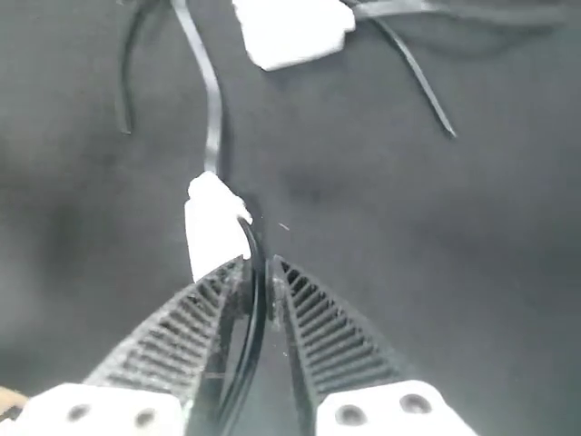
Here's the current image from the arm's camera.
### Need depth of the black cloth at pixel (454, 273) from the camera. Give it in inches. Tell me briefly.
About 9.3 inches.

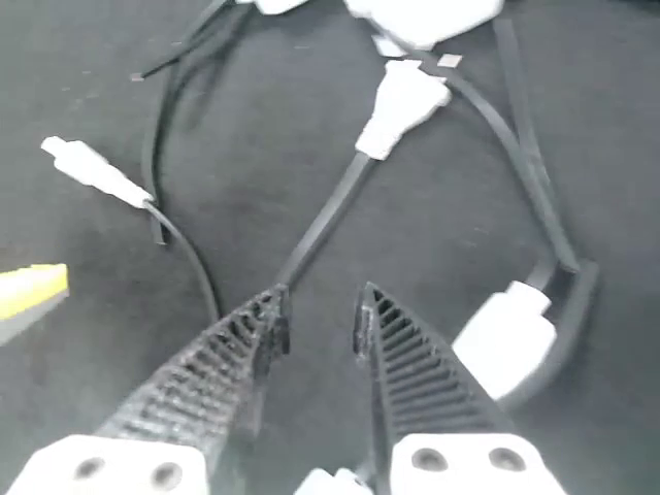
### Need depth of the white two-prong plug at pixel (408, 97) from the camera. Give it in inches. Tell me briefly.
About 7.9 inches.

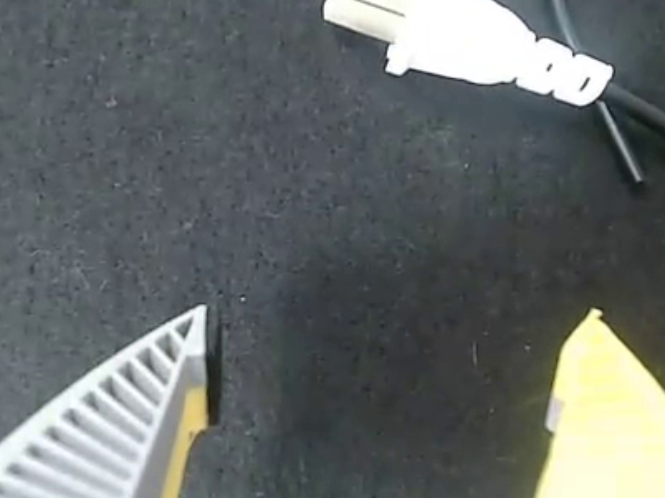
### Need depth of the white two-prong plug at pixel (454, 43) from the camera. Give it in inches. Tell me briefly.
About 5.5 inches.

